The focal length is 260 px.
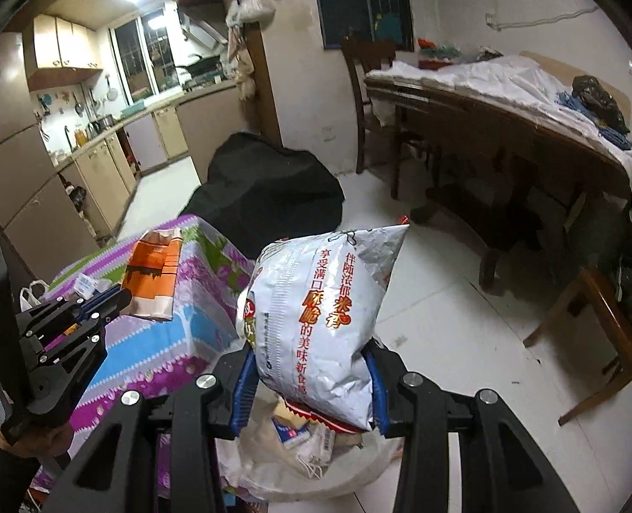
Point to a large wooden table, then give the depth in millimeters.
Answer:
(499, 116), 367 millimeters

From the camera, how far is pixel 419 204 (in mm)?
1399

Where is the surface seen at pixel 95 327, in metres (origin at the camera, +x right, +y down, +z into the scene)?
(-0.161, 0.050, 0.134)

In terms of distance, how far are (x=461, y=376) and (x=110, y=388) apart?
0.917m

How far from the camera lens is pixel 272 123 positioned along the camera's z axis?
55.56 inches

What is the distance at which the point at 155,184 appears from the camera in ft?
7.731

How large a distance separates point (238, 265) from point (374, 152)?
57.44 inches

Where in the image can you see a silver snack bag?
(321, 316)

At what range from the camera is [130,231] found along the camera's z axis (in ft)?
5.567

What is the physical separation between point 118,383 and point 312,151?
1594mm

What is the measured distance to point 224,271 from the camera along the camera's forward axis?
650 mm

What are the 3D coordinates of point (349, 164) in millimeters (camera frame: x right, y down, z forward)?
(236, -648, 1750)

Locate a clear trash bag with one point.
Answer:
(308,460)

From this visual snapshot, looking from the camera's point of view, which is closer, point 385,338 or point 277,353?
point 277,353

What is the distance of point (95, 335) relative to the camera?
0.128 metres

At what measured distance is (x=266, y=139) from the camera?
142.4 centimetres

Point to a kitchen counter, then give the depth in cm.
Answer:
[108,150], 170.7 cm

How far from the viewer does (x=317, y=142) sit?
5.118ft

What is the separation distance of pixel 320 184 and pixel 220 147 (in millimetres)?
701

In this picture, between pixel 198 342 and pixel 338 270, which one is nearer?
pixel 338 270

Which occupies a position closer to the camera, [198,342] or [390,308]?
[198,342]
